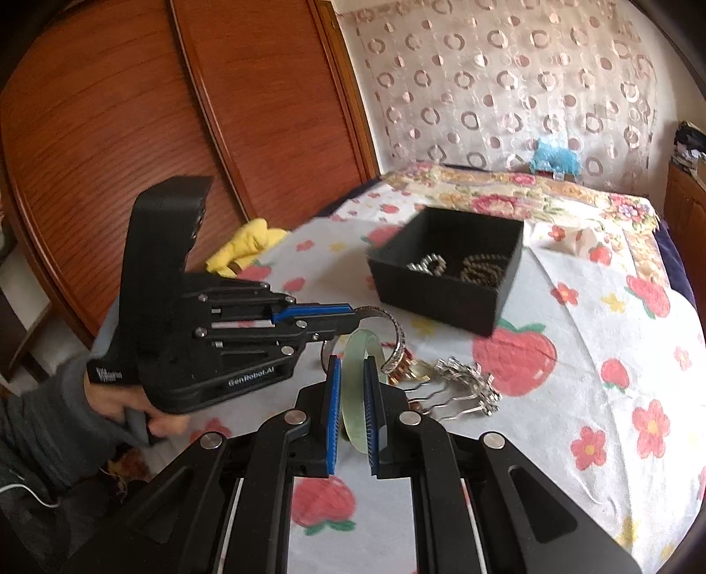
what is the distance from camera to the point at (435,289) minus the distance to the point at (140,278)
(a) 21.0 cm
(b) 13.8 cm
(b) 13.8 cm
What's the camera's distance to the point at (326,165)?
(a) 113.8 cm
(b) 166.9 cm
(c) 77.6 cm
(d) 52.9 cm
(a) 113.8 cm
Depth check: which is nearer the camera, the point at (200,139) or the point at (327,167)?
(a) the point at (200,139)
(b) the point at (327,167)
(a) the point at (200,139)
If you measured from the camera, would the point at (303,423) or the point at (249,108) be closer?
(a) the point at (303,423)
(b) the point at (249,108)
(a) the point at (303,423)
